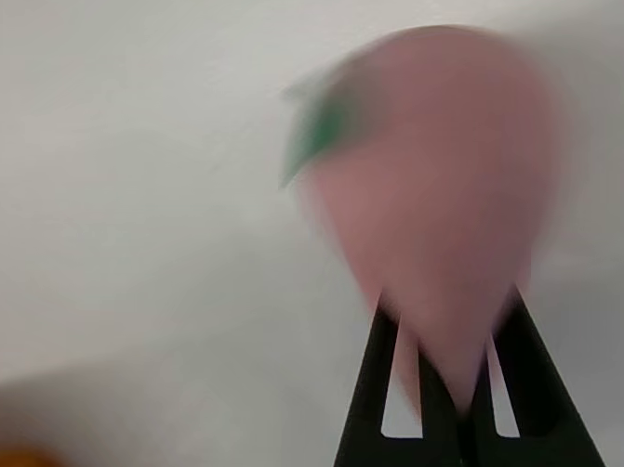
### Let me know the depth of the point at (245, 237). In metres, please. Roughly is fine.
It's roughly 0.24 m from the lens.

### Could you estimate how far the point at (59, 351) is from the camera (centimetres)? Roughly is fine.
Somewhere near 28 cm.

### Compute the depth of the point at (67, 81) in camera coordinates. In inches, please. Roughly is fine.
10 in.

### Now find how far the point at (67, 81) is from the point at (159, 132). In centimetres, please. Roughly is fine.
The distance is about 4 cm.

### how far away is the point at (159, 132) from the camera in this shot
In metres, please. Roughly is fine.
The point at (159, 132) sits about 0.24 m away.

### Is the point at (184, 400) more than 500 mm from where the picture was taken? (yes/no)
No.

